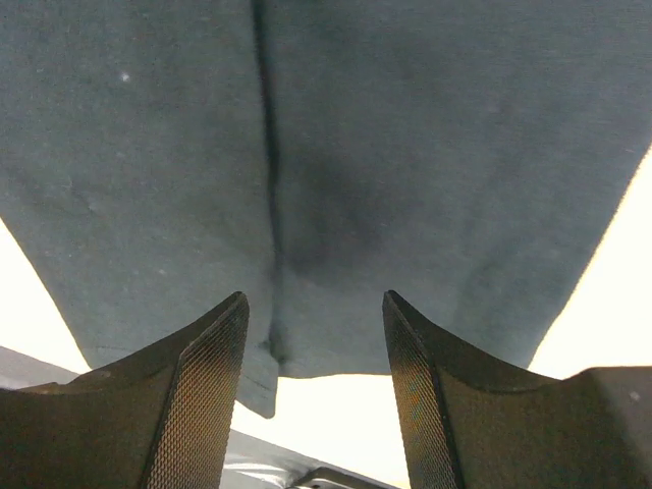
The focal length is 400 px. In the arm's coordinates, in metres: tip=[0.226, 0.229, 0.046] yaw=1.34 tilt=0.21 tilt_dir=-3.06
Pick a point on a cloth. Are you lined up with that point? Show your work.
Cloth: at (408, 152)
Going straight down, the gripper lands at: (319, 257)
Error right in the image: about 0.032 m
Error up in the image: about 0.049 m
Image right, in the arm's axes = (cos(yaw), sin(yaw)) = (cos(1.34), sin(1.34)) = (0.229, 0.973)
Image up, in the arm's axes = (-sin(yaw), cos(yaw)) = (-0.973, 0.229)
Move = error right * image right + error up * image up = 0.032 * (0.229, 0.973) + 0.049 * (-0.973, 0.229) = (-0.040, 0.042) m
New position = tip + move = (0.226, 0.229) + (-0.040, 0.042) = (0.186, 0.271) m
Length of the move = sqrt((-0.040)^2 + 0.042^2) = 0.058 m
Lined up (within 0.02 m)? 0.058 >= 0.02, so no
